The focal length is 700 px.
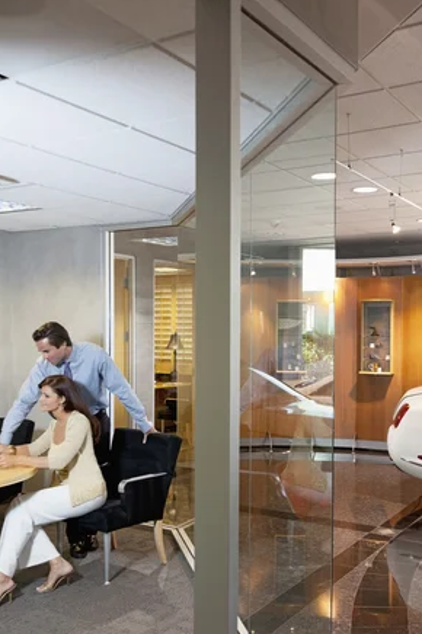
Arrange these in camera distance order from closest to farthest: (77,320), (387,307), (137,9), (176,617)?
(137,9), (176,617), (77,320), (387,307)

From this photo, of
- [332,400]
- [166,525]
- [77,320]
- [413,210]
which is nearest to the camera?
[332,400]

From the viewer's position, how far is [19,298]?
262 inches

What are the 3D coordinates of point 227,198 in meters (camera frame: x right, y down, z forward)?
(0.04, -0.31, 1.83)

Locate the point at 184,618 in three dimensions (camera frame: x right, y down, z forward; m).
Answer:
(-0.15, 1.67, 3.79)

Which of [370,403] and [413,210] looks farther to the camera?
[370,403]

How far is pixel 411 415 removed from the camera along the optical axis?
20.1 ft

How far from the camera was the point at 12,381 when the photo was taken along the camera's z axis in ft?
22.0

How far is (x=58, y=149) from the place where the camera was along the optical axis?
3.73 m

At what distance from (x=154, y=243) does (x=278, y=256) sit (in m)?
3.34

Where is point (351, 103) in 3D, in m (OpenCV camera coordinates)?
(0.79, -1.20, 3.93)

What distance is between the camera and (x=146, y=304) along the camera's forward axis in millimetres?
5895

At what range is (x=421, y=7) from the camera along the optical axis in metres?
2.76

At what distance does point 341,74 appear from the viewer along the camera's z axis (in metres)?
2.44

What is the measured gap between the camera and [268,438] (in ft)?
8.60

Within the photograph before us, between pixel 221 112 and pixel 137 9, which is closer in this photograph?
pixel 221 112

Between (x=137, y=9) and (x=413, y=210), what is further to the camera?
(x=413, y=210)

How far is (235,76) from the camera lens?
1.85 meters

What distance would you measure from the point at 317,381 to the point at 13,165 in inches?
92.0

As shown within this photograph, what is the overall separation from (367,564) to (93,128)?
10.7ft

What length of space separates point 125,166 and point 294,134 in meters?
1.67

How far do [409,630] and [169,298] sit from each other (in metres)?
2.84

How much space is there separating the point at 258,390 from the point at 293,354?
312 millimetres
